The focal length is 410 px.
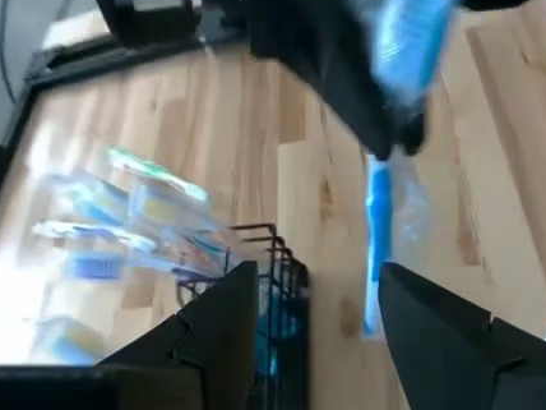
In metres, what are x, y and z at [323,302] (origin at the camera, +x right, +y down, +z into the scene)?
(0.045, 0.086, 0.366)

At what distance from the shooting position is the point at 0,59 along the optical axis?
2.727m

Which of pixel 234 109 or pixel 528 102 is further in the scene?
pixel 234 109

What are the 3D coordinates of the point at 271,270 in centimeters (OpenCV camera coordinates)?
(-0.1, 4.8, 30.6)

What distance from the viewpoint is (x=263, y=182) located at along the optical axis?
45.2 centimetres

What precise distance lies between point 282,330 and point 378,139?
0.235 meters

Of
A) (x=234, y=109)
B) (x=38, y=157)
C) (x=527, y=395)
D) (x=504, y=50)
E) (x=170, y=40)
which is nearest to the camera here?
(x=527, y=395)

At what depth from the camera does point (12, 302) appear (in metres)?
0.480

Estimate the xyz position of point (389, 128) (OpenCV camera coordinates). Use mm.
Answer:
(35, -23, 125)

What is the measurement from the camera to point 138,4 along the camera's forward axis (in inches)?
6.48

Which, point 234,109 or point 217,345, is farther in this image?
point 234,109

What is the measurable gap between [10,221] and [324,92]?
0.545 metres

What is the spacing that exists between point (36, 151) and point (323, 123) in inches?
16.68

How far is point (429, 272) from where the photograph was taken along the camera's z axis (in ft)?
1.149

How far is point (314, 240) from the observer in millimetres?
399

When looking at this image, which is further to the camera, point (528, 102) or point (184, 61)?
point (184, 61)

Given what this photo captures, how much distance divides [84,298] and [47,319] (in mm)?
48

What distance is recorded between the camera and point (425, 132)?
0.413 ft

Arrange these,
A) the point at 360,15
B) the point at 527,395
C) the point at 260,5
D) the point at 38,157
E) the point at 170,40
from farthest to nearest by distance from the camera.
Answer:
the point at 38,157 → the point at 170,40 → the point at 260,5 → the point at 360,15 → the point at 527,395

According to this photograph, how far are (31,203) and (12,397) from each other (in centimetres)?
59.9

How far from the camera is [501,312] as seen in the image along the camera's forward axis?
1.040 feet

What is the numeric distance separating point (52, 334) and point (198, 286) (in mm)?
238

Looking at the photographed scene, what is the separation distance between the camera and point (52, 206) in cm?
53.7
